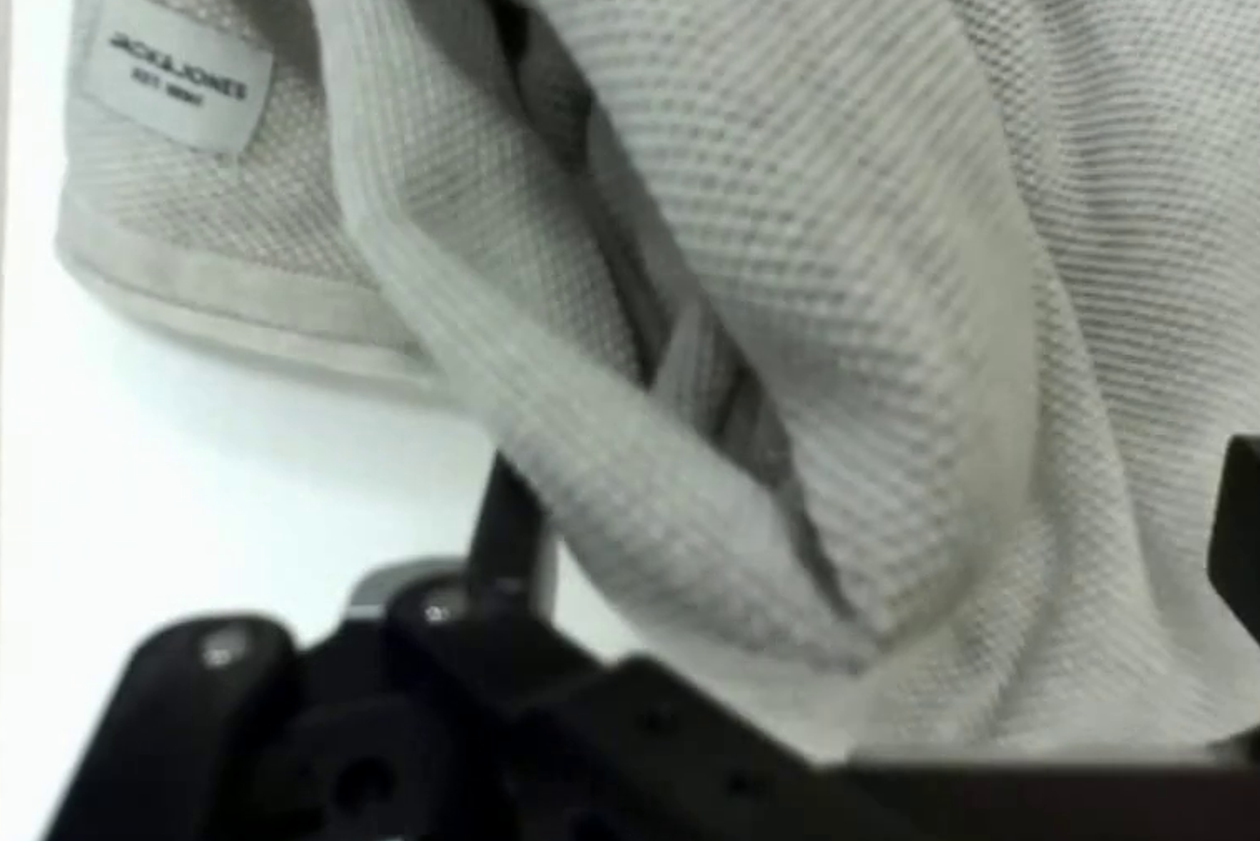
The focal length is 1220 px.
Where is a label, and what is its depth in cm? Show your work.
Location: (178, 70)
Edge pixels: (92, 39), (262, 114)
Size in the image = sqrt((262 - 92)^2 + (114 - 39)^2) = 186 px
True size: about 3.0 cm
Depth = focal length * true size / size in the image = 1220 * 3.0 / 186 = 19.7 cm
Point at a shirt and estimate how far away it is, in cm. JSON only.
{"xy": [729, 124], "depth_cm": 13.5}
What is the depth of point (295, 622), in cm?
22.4
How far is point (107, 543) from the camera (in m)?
0.217
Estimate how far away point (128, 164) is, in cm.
20.4
